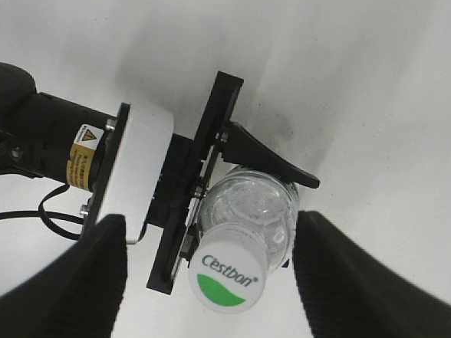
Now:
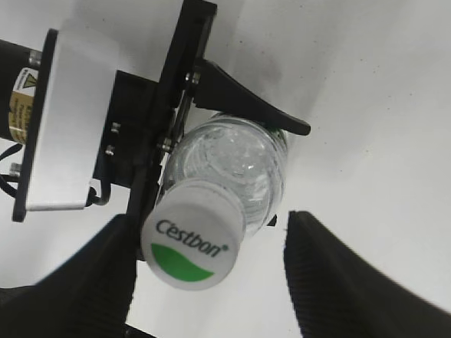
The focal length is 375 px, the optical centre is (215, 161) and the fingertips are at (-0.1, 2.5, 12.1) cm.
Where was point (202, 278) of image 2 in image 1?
[236, 304]
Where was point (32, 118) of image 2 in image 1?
[102, 169]
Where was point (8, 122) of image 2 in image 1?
[66, 168]
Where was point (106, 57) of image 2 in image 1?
[164, 127]
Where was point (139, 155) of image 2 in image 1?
[175, 200]
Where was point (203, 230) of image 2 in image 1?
[238, 265]
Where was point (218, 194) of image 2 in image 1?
[249, 236]
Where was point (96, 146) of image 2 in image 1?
[151, 193]
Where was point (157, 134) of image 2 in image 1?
[191, 183]
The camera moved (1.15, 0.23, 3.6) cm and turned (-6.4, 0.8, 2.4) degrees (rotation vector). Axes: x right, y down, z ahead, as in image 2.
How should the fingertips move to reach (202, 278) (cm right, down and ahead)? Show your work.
Match in image 1: (236, 304)
Lens distortion: small
Without the rotation = (236, 304) rotated by (6.4, -0.8, -2.4) degrees = (235, 257)
Parallax in x = 235 - 202 = 33 px
Pixels from centre = 235 - 215 = 20 px
Depth = (focal length · move right - pixels from centre · move ahead) / parallax = (375 · 1.15 - 20 · 3.6) / 33 = (431.25 - 72) / 33 = 359.25 / 33 = 10.9 cm
Right of the camera = (x - centre x) · depth / focal length = (202 - 215) · 10.9 / 375 = -0.4 cm
Down from the camera = (y - centre y) · depth / focal length = (278 - 161) · 10.9 / 375 = 3.4 cm
From the fingertips = (right, down, depth) - fingertips = (-0.4, 3.4, 10.9) - (-0.1, 2.5, 12.1) = (-0.3, 0.9, -1.2) cm
Between the fingers? yes
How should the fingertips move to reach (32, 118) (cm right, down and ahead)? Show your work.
Match in image 1: (102, 169)
Lens distortion: small
Without the rotation = (102, 169) rotated by (6.4, -0.8, -2.4) degrees = (95, 132)
Parallax in x = 95 - 32 = 63 px
Pixels from centre = 95 - 215 = -120 px
Depth = (focal length · move right - pixels from centre · move ahead) / parallax = (375 · 1.15 - (-120) · 3.6) / 63 = (431.25 - (-432)) / 63 = 863.25 / 63 = 13.7 cm
Right of the camera = (x - centre x) · depth / focal length = (32 - 215) · 13.7 / 375 = -6.7 cm
Down from the camera = (y - centre y) · depth / focal length = (118 - 161) · 13.7 / 375 = -1.6 cm
From the fingertips = (right, down, depth) - fingertips = (-6.7, -1.6, 13.7) - (-0.1, 2.5, 12.1) = (-6.6, -4.1, 1.6) cm
Between the fingers? no
